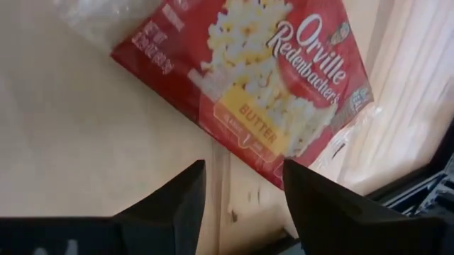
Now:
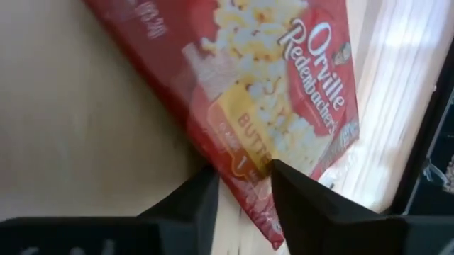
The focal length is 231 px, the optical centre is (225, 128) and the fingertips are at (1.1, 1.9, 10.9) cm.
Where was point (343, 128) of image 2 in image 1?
[352, 95]
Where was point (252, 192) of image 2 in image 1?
[258, 158]
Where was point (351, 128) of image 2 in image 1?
[362, 93]
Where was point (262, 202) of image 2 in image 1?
[269, 164]
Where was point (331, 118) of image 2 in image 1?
[332, 91]
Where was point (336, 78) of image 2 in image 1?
[335, 56]
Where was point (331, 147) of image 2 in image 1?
[338, 113]
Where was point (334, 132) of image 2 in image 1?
[337, 102]
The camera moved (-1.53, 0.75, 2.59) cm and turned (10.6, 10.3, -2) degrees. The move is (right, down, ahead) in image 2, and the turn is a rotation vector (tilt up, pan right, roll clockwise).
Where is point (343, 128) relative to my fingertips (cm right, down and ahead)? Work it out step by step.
In image 1: (352, 95)
Lens distortion: small
Corrected for the turn = (352, 95) rotated by (-10.6, -10.3, 2) degrees = (302, 142)
Disparity in x = 302 - 343 = -41 px
Pixels from centre = 302 - 225 = 77 px
Depth = (focal length * move right - pixels from centre * move ahead) / disparity = (231 * (-1.53) - 77 * 2.59) / (-41) = (-353.43 - 199.43) / (-41) = -552.86 / (-41) = 13.5 cm
Right of the camera = (x - centre x) * depth / focal length = (343 - 225) * 13.5 / 231 = 6.9 cm
Down from the camera = (y - centre y) * depth / focal length = (128 - 128) * 13.5 / 231 = 0.0 cm
From the fingertips = (right, down, depth) - fingertips = (6.9, 0.0, 13.5) - (1.1, 1.9, 10.9) = (5.8, -1.9, 2.6) cm
Between the fingers? no
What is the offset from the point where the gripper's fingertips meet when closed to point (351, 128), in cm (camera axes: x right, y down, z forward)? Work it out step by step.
In image 1: (362, 93)
Lens distortion: small
Corrected for the turn = (362, 93) rotated by (-10.6, -10.3, 2) degrees = (310, 141)
Disparity in x = 310 - 351 = -41 px
Pixels from centre = 310 - 225 = 85 px
Depth = (focal length * move right - pixels from centre * move ahead) / disparity = (231 * (-1.53) - 85 * 2.59) / (-41) = (-353.43 - 220.15) / (-41) = -573.58 / (-41) = 14.0 cm
Right of the camera = (x - centre x) * depth / focal length = (351 - 225) * 14.0 / 231 = 7.6 cm
Down from the camera = (y - centre y) * depth / focal length = (128 - 128) * 14.0 / 231 = 0.0 cm
From the fingertips = (right, down, depth) - fingertips = (7.6, 0.0, 14.0) - (1.1, 1.9, 10.9) = (6.5, -1.9, 3.1) cm
Between the fingers? no
